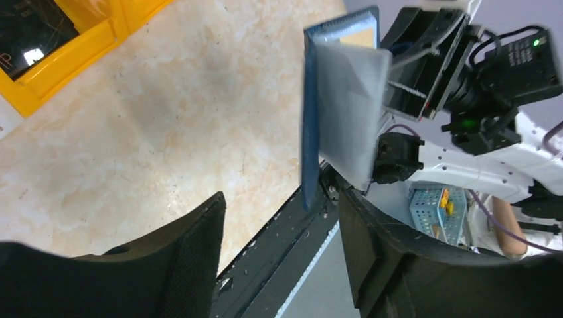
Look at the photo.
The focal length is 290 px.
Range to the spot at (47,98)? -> 229 millimeters
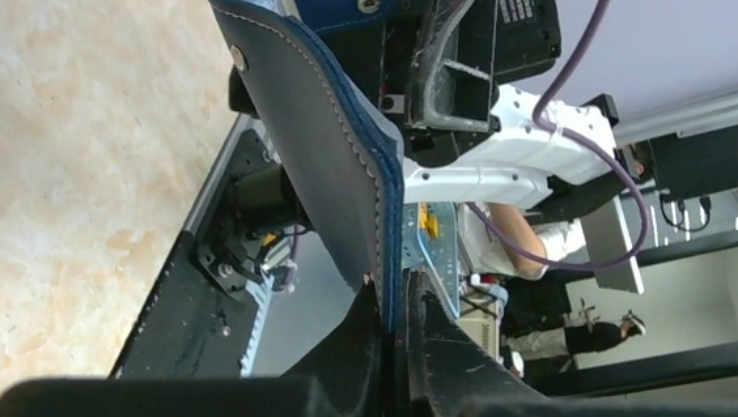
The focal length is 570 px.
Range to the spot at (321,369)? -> 83 millimeters
